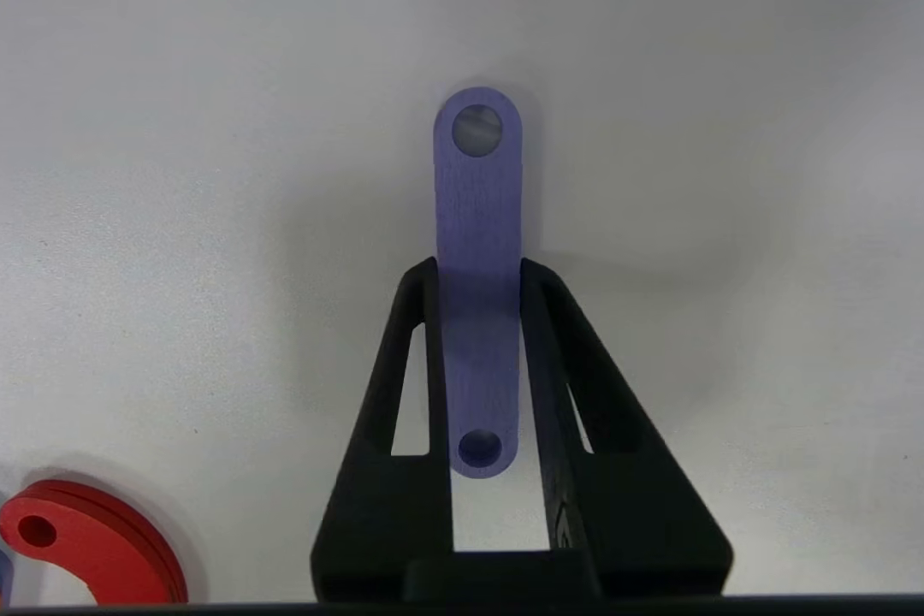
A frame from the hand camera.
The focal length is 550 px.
- Find the depth of the short purple strip at (476, 213).
- Approximately 11 cm
- How long is the short purple strip at (476, 213) in reality?
- Approximately 8 cm
